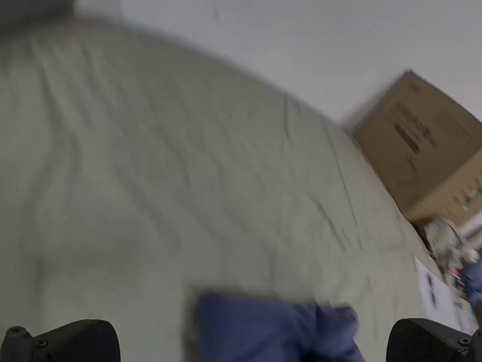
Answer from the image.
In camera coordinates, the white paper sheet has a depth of 58.2 cm.
